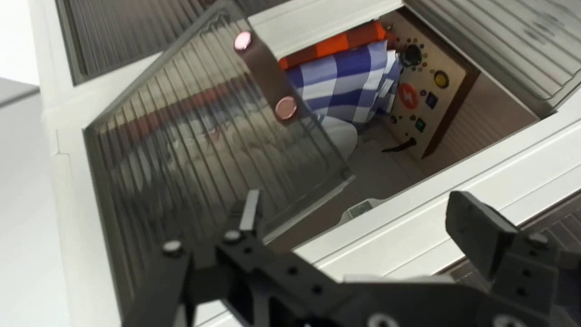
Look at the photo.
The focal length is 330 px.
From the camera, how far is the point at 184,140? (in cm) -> 27.0 centimetres
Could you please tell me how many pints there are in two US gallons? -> There are 16 US pints in two US gallons.
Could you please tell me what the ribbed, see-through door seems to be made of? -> It seems to be made of translucent ribbed plastic or glass.
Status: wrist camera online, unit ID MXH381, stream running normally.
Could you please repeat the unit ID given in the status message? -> MXH381
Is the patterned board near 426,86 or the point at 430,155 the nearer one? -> The patterned board near 426,86
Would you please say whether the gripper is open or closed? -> It looks open.
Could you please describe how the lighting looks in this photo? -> The scene is brightly lit, with the white surfaces on the left looking almost washed out.
